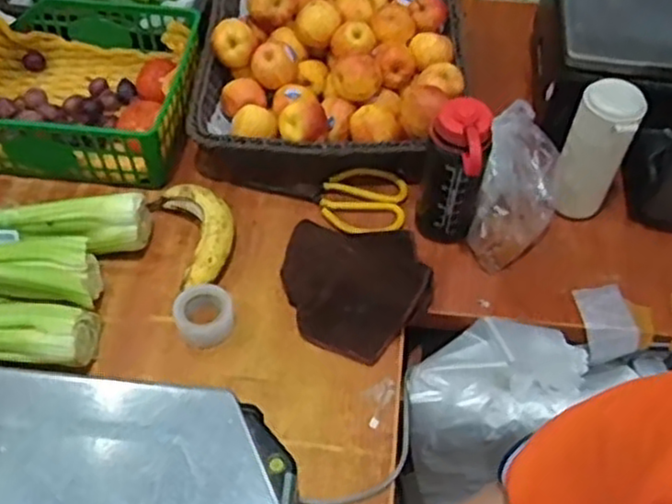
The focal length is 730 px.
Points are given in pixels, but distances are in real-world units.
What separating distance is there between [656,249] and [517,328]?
0.206 metres

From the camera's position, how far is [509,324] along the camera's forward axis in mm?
780

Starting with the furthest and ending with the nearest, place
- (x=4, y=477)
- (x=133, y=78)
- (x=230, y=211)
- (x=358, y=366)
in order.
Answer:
1. (x=133, y=78)
2. (x=230, y=211)
3. (x=358, y=366)
4. (x=4, y=477)

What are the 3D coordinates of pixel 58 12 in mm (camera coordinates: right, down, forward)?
(-374, -323, 982)

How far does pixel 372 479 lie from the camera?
0.671 meters

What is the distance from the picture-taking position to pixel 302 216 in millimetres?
860

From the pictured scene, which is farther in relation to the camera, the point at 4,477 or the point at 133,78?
the point at 133,78

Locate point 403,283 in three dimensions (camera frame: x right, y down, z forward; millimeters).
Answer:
(70, 33, 756)

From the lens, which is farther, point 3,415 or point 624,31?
point 624,31

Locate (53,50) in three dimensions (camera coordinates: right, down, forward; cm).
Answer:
(-39.2, -28.0, 101.1)

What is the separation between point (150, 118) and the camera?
88.7 centimetres

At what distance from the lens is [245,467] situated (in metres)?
0.522

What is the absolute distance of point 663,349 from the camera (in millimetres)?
786

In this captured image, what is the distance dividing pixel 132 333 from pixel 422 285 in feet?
1.013

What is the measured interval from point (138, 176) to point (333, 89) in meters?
0.259

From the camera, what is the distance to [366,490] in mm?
664

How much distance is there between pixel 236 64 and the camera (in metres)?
0.912

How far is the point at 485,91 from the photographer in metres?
1.084

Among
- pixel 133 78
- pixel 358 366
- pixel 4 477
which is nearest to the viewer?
pixel 4 477

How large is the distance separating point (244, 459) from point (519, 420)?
13.53 inches

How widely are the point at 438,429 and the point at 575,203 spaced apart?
311mm

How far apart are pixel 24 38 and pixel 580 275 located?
0.798 m

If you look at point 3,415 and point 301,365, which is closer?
point 3,415
